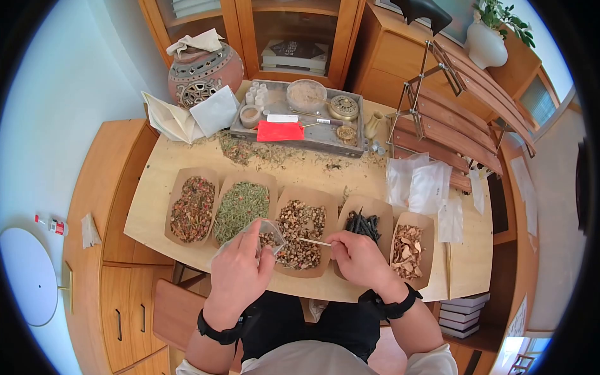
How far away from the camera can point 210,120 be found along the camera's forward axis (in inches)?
16.33

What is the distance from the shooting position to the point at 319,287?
35.4 centimetres

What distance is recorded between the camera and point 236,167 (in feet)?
1.401

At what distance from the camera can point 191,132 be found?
0.391 m

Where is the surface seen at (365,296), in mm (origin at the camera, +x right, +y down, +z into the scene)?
(118, 195, 296)

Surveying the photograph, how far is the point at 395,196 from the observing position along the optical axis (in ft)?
1.334

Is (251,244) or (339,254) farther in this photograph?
(339,254)

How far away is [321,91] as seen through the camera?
1.490ft

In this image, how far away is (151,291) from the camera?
680mm

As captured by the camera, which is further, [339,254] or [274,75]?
[274,75]

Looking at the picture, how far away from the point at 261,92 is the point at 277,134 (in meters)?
0.137

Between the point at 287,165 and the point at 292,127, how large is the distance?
8.6 centimetres

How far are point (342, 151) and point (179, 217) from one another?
1.273 ft

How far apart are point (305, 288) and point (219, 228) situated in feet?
0.675

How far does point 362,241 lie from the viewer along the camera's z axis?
28.3 cm

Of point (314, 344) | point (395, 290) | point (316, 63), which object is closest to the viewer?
point (395, 290)

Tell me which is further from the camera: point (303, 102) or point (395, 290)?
point (303, 102)

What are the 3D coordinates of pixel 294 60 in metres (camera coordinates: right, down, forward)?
(-0.018, -0.501, 0.654)

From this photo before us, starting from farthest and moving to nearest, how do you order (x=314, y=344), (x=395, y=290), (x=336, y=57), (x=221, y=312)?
(x=336, y=57) → (x=314, y=344) → (x=395, y=290) → (x=221, y=312)

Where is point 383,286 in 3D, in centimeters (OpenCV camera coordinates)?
(12.6, 14.7, 24.6)

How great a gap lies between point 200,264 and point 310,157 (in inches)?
13.43

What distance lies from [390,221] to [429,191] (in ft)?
0.428

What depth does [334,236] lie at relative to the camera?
1.081ft
